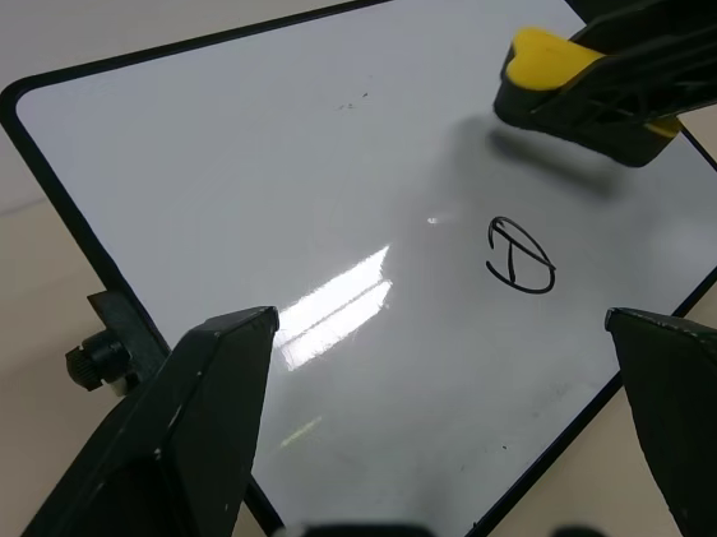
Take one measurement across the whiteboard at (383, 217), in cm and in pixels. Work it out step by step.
True size ≈ 19.6 cm
Edges: (221, 38), (570, 422)
Size in pixels = sqrt((570 - 221)^2 + (422 - 38)^2) = 519 px
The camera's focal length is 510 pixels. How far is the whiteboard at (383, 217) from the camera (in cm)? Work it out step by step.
Depth = focal length * true size / size in pixels = 510 * 19.6 / 519 = 19.3 cm
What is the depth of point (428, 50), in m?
0.233
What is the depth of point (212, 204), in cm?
16.7
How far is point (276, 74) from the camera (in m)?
0.198
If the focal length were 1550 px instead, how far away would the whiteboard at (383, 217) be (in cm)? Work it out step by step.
Depth = focal length * true size / size in pixels = 1550 * 19.6 / 519 = 58.5 cm
